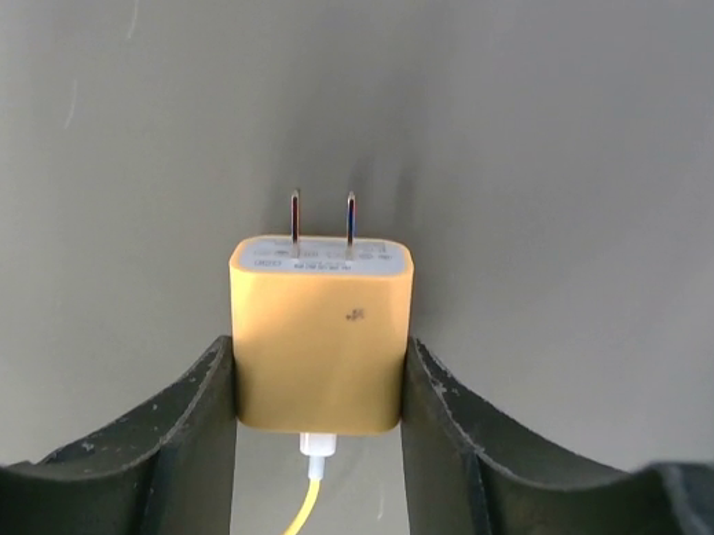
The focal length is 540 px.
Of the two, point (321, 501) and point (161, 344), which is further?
point (321, 501)

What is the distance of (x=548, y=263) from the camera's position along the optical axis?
0.510 feet

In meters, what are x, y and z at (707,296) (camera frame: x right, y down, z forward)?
(0.103, 0.009, 0.160)

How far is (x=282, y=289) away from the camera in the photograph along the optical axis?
0.117 meters

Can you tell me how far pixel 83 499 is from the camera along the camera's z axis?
0.048m

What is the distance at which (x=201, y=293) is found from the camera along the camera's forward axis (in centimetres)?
15.5

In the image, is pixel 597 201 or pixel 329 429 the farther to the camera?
pixel 597 201

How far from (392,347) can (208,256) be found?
0.062 meters

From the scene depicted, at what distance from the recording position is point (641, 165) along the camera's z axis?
0.147 m

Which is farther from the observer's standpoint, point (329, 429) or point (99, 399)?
point (99, 399)

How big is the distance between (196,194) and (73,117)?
3.7 cm

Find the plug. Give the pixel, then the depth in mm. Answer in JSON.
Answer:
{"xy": [321, 315], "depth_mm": 119}

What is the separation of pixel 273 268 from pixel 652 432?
0.139m

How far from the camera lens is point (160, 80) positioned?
0.136 m

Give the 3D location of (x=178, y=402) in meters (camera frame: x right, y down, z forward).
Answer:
(-0.032, 0.024, 0.095)

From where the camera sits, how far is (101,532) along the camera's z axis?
5.3 cm

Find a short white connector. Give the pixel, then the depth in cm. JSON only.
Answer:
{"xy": [318, 462], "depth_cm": 14.8}

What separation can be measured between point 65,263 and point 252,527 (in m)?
0.109

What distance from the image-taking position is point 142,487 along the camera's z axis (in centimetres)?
6.3
